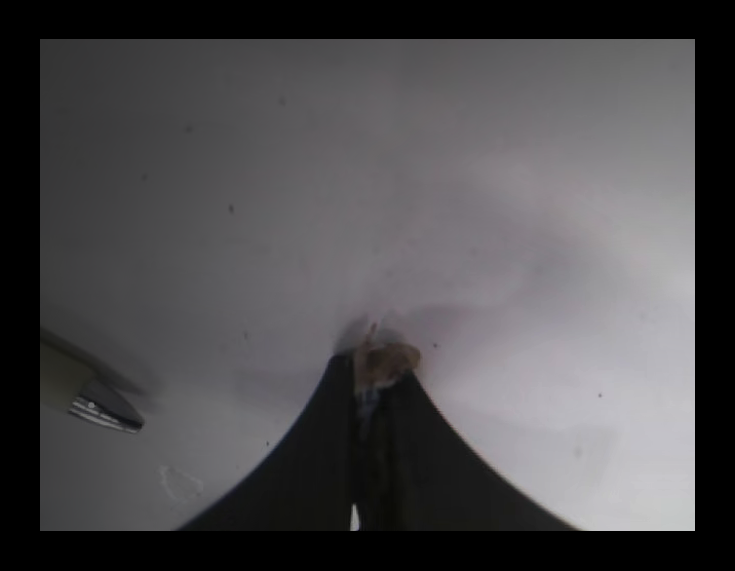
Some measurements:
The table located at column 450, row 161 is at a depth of ten centimetres.
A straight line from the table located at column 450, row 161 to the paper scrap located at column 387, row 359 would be four centimetres long.
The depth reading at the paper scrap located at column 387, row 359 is eleven centimetres.
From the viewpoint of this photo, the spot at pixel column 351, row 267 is eleven centimetres away.
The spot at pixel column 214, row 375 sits twelve centimetres from the camera.
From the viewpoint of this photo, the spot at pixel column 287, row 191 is ten centimetres away.
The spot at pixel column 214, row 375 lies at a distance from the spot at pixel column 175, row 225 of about four centimetres.
